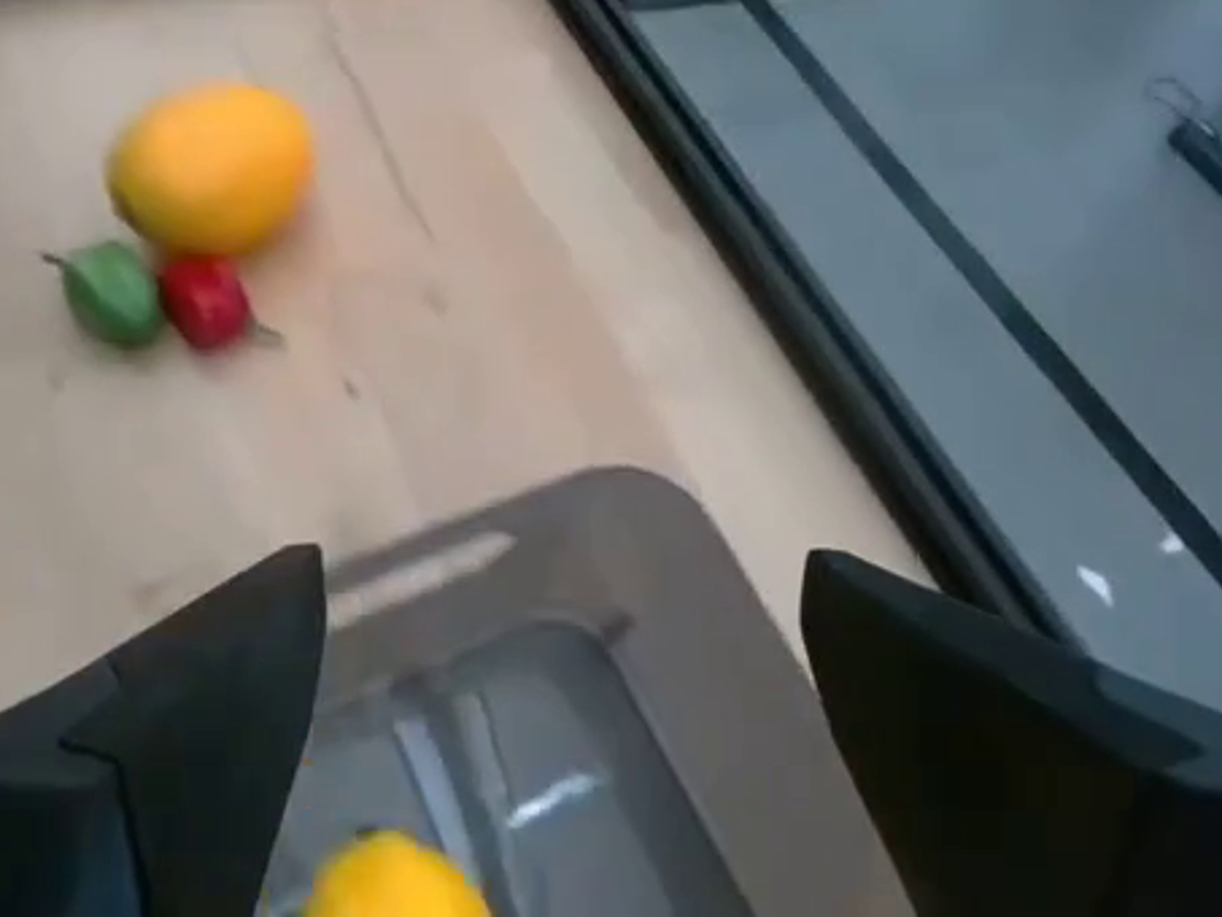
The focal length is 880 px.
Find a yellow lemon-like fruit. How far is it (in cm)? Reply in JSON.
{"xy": [211, 152], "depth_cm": 29.8}
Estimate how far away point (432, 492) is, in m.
0.296
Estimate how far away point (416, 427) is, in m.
0.309
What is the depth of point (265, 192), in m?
0.312
